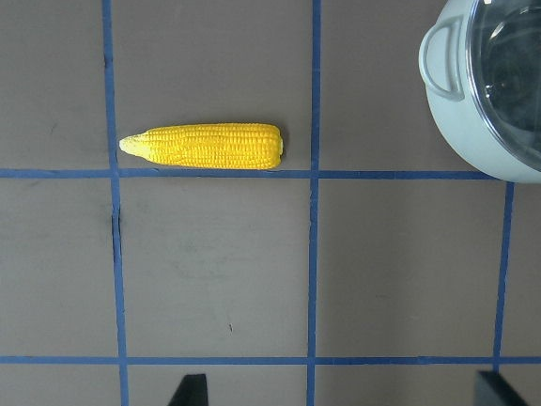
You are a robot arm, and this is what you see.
What is the projected distance from the fingertips to the pot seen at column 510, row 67 along the approach direction, in mm? 327
how do i move the hand so it points straight at the corn, left/right and up/down
(Unit: mm) left 99 / up 112
sideways + vertical offset from gripper axis to the lid seen at column 535, row 81
(Unit: mm) right 239 / up 181
How far ahead of your fingertips is the lid seen at column 535, row 81, counting only the way the gripper faces, in mm? 328
What lateral offset do the fingertips have to make up to be aligned with the pot, in mm? right 211
